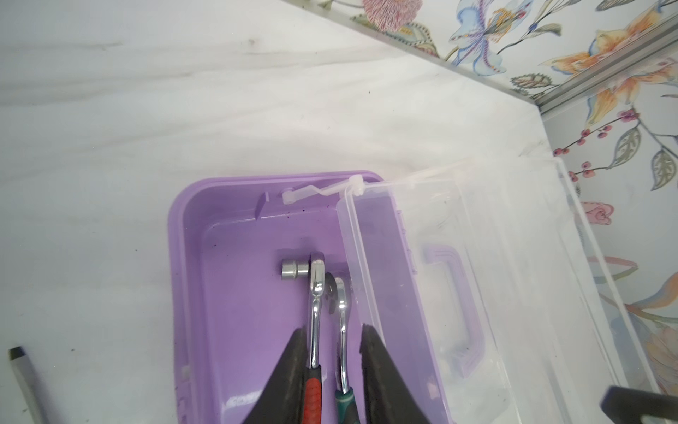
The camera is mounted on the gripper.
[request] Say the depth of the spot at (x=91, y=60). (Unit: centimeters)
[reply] The spot at (x=91, y=60) appears at a camera distance of 19.7 cm.
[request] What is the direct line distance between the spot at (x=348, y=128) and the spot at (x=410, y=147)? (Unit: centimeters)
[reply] The spot at (x=348, y=128) and the spot at (x=410, y=147) are 9.4 cm apart.
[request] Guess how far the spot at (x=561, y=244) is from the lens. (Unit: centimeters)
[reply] The spot at (x=561, y=244) sits 41.8 cm from the camera.
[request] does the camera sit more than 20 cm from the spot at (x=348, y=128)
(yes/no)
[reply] yes
